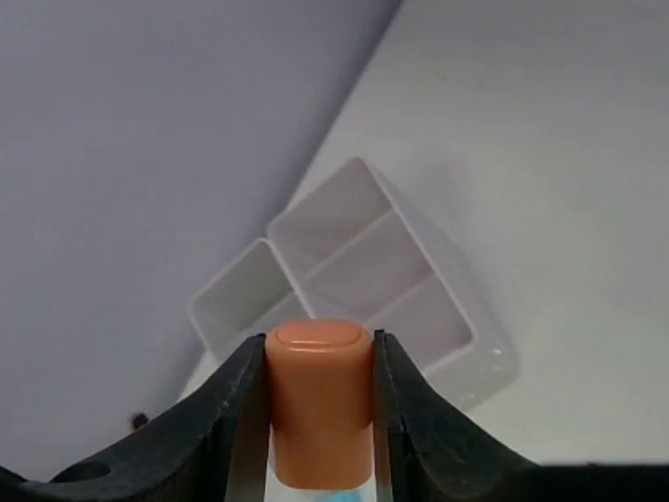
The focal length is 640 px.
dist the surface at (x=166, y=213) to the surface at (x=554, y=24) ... 42 centimeters.
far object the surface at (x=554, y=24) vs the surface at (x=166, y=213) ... The surface at (x=166, y=213).
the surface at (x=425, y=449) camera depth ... 8 centimeters.
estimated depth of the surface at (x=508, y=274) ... 49 centimeters.
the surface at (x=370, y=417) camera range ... 14 centimeters.
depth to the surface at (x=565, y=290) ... 45 centimeters.
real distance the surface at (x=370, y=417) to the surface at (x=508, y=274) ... 37 centimeters.
